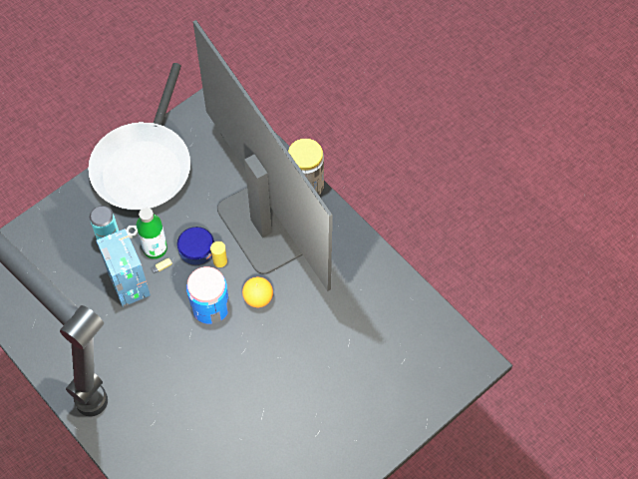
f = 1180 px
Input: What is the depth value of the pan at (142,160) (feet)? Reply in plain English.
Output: It's about 9.3ft away.
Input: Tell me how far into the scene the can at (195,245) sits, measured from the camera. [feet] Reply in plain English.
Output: Looks like 8.8ft.
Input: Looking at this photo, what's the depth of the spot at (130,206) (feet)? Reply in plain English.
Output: I'd say 9.1ft.
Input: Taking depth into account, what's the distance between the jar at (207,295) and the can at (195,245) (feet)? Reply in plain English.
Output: approx 0.6ft
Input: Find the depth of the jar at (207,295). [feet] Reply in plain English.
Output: 8.3ft.
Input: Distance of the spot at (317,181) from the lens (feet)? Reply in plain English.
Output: The spot at (317,181) sits about 8.9ft away.
